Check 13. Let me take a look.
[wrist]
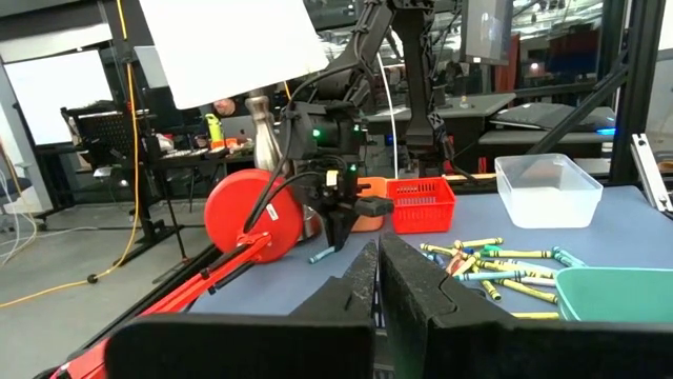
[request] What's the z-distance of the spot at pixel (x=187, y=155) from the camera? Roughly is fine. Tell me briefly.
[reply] Roughly 2.1 meters.
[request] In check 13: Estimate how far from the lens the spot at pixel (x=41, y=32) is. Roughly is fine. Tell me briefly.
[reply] Close to 3.1 meters.
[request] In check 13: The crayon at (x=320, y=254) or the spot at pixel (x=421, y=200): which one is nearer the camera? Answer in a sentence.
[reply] It's the crayon at (x=320, y=254).
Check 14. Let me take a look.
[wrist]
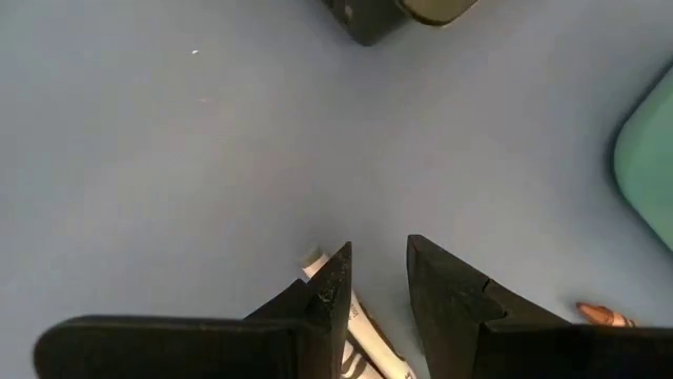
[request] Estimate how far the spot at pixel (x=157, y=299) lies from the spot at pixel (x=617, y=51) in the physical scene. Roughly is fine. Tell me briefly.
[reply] roughly 0.2 meters
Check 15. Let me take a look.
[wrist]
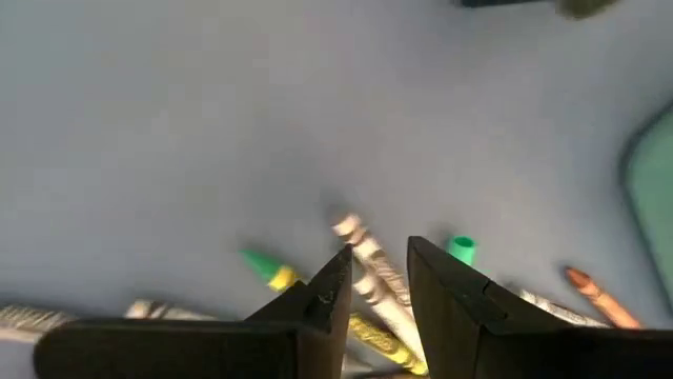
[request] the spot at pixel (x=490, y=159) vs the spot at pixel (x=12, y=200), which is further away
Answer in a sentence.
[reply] That would be the spot at pixel (x=490, y=159).
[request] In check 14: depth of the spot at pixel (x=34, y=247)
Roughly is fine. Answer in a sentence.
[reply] It's about 0.1 meters away.
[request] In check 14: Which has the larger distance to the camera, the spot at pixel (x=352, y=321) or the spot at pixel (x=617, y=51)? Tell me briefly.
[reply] Looks like the spot at pixel (x=617, y=51).
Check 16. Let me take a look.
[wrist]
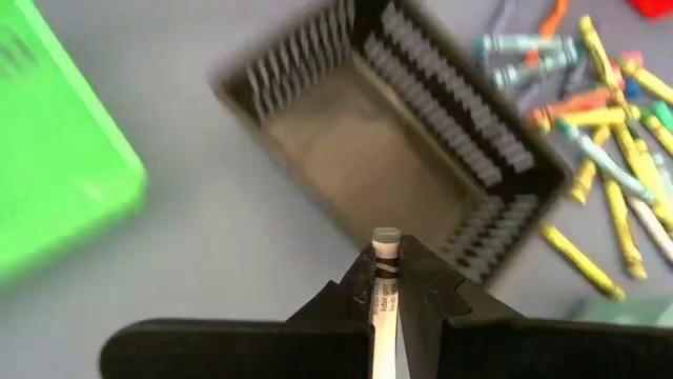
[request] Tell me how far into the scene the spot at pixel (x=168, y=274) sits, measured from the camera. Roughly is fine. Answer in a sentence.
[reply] It's roughly 0.2 meters from the lens.
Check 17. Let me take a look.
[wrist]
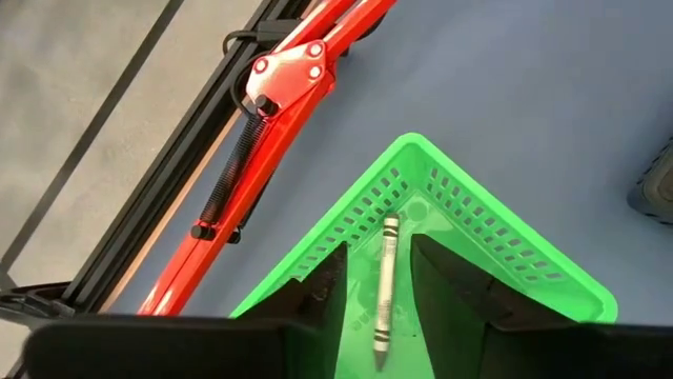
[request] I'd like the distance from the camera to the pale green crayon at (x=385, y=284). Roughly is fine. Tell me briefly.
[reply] Around 0.2 meters.
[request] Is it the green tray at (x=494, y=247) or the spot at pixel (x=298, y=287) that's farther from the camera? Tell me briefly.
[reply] Probably the green tray at (x=494, y=247).
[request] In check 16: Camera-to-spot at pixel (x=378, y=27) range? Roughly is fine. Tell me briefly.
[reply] Depth: 0.2 meters.
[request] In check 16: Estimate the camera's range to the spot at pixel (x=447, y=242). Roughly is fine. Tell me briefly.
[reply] 0.2 meters from the camera.
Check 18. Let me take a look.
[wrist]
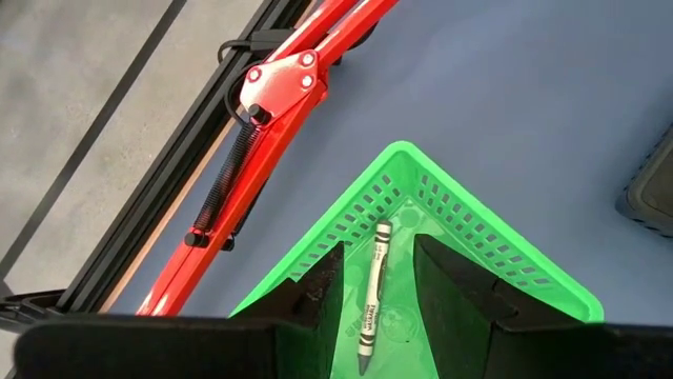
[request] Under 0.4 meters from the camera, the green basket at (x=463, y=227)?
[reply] Yes.
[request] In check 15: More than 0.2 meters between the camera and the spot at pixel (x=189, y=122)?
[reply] No.
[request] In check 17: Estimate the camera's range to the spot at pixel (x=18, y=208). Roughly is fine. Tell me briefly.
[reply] Somewhere near 1.6 meters.
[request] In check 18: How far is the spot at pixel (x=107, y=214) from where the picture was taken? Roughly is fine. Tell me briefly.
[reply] 1.4 meters or so.
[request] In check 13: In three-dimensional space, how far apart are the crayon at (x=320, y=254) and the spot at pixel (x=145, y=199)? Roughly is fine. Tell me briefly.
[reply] Looks like 2.6 meters.
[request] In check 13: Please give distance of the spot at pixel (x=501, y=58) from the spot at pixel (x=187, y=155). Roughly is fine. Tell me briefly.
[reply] Roughly 1.8 meters in a straight line.
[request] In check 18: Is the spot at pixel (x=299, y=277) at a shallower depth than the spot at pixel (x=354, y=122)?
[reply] Yes.
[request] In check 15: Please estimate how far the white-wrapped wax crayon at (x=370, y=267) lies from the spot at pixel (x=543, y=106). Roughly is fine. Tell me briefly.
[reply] ~0.1 meters
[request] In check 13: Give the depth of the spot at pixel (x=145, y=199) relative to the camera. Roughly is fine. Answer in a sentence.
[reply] That's 2.6 meters.
